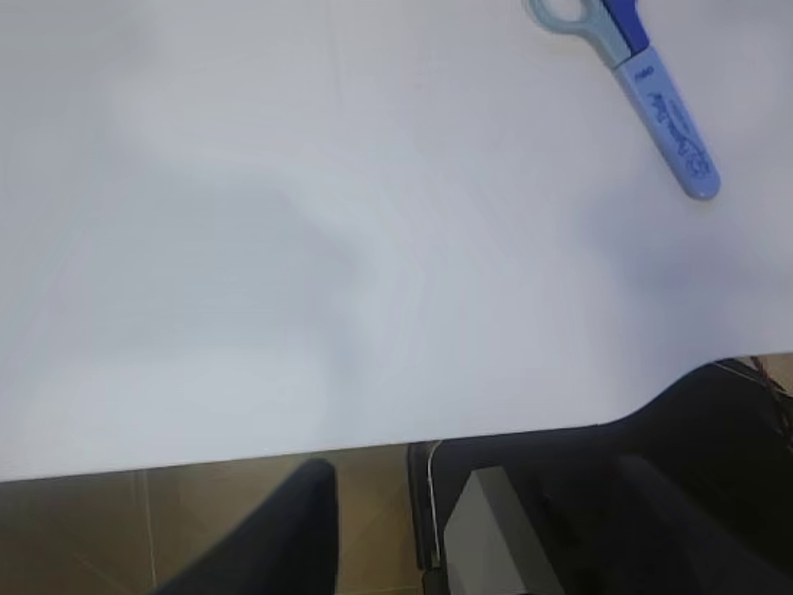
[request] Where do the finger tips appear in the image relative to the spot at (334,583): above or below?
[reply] The finger tips appear above the spot at (334,583) in the image.
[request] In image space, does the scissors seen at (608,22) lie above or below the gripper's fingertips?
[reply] In the image, the scissors seen at (608,22) is above the gripper's fingertips.
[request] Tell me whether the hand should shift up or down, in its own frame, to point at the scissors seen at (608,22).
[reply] Move up.
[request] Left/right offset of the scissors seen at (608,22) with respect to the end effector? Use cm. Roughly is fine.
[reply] My estimate is 6 cm to the right.
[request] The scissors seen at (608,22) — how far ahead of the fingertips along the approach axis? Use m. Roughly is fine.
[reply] 0.22 m ahead.
